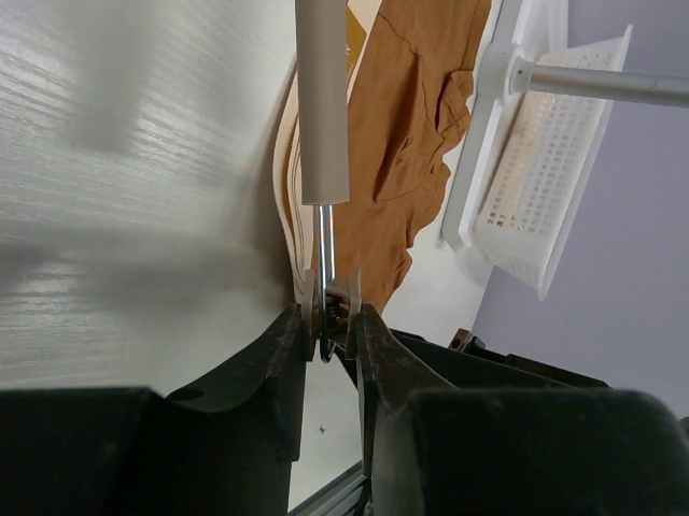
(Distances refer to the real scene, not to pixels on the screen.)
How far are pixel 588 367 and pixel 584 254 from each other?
0.21 meters

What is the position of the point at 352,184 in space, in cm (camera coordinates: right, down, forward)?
(0.3, -4.9, 26.1)

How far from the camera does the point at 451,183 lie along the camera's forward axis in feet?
1.43

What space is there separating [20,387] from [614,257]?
2.810 feet

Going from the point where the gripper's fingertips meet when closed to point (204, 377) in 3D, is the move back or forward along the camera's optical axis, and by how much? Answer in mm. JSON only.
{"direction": "back", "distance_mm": 69}

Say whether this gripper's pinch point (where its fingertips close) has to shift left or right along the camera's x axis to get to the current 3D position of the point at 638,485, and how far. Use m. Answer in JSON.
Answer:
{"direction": "right", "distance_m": 0.027}

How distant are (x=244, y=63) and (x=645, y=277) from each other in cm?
80.1

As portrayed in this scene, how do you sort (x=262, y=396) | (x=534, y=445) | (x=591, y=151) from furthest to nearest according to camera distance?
(x=591, y=151) → (x=262, y=396) → (x=534, y=445)

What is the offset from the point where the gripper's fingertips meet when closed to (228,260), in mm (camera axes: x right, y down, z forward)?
(-50, -18, 47)

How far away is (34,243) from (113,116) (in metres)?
0.05

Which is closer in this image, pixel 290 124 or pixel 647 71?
pixel 290 124

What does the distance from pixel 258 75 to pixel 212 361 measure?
0.13 m

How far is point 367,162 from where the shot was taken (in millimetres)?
270

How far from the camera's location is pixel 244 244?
202 mm

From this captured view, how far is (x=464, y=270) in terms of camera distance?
0.61m

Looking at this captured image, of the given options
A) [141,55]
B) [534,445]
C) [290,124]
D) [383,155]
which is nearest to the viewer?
[534,445]

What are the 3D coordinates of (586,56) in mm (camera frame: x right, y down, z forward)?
(302, -263, 528)

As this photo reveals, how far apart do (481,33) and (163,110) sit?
333 mm

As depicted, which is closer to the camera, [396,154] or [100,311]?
[100,311]

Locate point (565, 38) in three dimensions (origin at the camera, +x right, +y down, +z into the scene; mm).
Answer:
(387, -401, 738)

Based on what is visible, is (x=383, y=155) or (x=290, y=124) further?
(x=383, y=155)

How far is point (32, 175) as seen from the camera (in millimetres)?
119

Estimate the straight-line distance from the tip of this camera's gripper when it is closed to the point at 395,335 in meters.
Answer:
0.06

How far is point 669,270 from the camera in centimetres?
71.6

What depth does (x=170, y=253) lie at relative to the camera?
0.17m

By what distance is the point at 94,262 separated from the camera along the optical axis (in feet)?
0.47

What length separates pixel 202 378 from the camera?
0.08m
